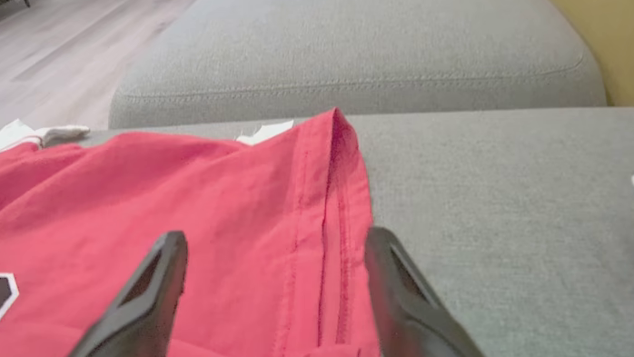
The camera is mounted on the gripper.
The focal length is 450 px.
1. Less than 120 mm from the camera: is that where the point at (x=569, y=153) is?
No.
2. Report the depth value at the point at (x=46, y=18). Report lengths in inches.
Roughly 91.1 in.
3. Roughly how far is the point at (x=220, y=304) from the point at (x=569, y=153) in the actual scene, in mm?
Roughly 210 mm.
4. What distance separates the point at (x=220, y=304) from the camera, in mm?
Roughly 175 mm.
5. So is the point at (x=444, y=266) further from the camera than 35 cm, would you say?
No.
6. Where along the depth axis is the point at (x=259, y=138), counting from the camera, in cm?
Roughly 30.8 cm.
